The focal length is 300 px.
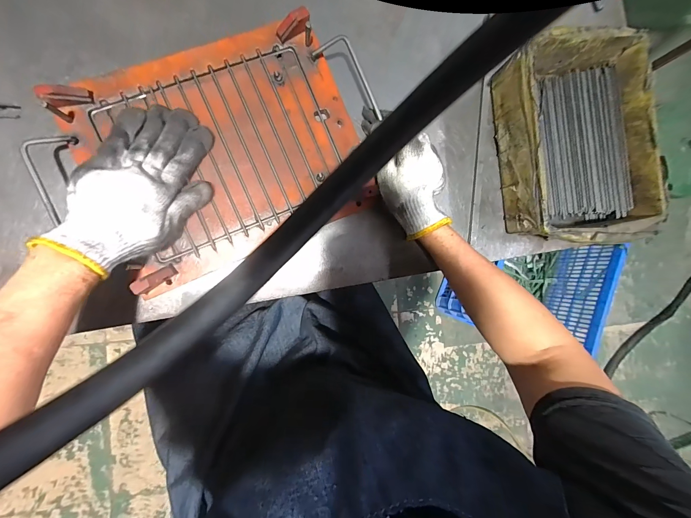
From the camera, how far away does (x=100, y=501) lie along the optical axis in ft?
3.089

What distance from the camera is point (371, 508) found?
19.9cm

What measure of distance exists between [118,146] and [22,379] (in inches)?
8.82

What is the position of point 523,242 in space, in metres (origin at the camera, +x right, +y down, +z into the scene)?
(0.255, -0.024, 0.428)

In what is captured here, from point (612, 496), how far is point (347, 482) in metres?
0.170

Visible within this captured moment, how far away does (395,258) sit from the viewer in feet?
1.317

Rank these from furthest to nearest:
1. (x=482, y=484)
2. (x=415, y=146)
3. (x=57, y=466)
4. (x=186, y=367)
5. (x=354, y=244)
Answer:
(x=57, y=466) → (x=186, y=367) → (x=354, y=244) → (x=415, y=146) → (x=482, y=484)

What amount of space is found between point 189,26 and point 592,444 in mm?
574

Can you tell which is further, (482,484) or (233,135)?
(233,135)

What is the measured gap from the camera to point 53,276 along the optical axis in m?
0.239

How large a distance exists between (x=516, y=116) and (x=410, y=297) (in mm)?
814

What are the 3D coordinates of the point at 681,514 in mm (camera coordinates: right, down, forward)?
(190, 144, 169)

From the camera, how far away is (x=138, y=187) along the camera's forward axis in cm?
28.6

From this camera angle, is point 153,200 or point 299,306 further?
point 299,306

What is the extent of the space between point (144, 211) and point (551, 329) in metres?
0.422

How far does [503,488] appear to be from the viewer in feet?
0.666

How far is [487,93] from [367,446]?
0.454m

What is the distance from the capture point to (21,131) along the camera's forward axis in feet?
1.062

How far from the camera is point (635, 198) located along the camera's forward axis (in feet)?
1.309

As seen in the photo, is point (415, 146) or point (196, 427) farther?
point (196, 427)

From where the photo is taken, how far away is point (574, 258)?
1.091 metres

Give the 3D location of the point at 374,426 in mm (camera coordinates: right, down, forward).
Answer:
(25, 146, 259)

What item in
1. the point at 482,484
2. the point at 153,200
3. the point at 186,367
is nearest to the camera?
the point at 482,484
